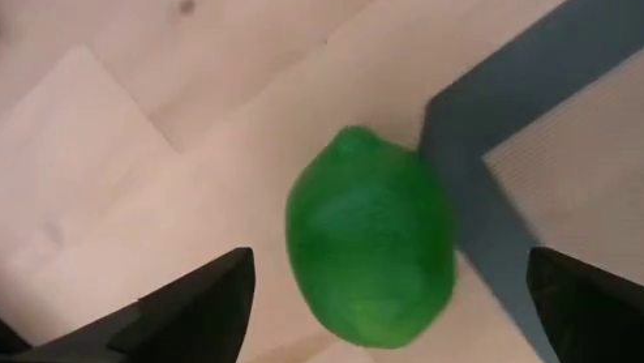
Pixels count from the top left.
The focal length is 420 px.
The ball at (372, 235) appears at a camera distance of 0.111 m.
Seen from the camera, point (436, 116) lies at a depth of 0.138 m.
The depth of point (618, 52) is 0.125 m.
